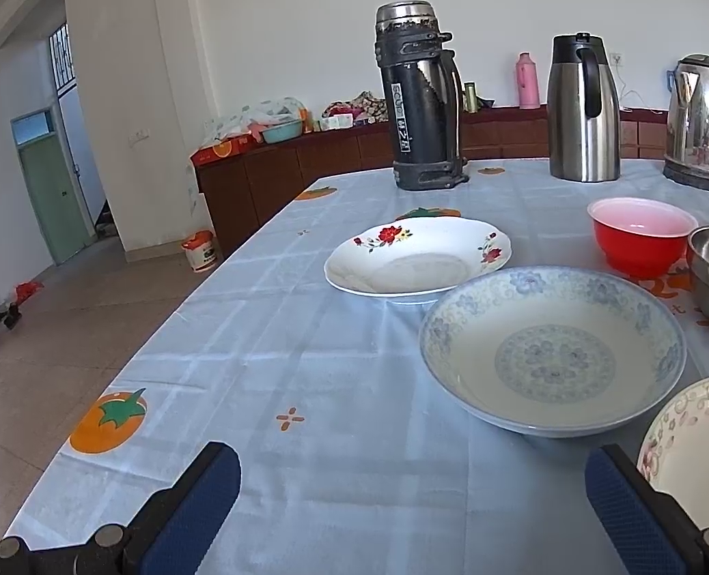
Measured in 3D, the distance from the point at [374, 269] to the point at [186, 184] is 3.34m.
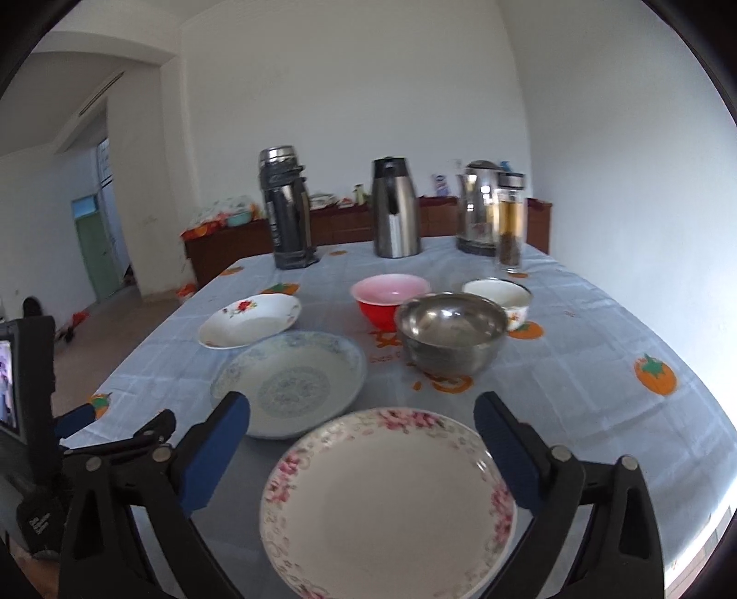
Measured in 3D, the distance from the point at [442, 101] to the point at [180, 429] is 2.98m.
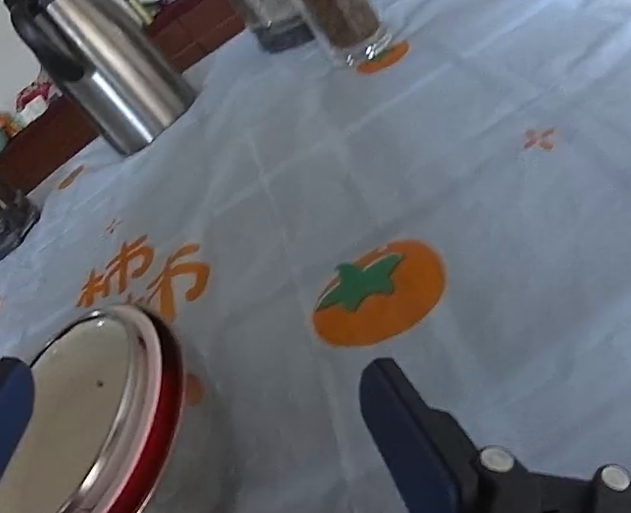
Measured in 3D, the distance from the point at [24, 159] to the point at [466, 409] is 2.58m.
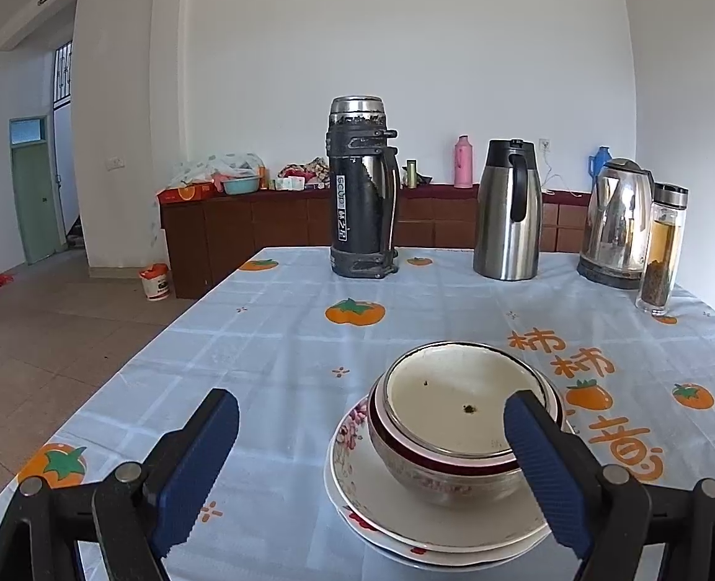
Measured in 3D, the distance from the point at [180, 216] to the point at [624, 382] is 2.83m.
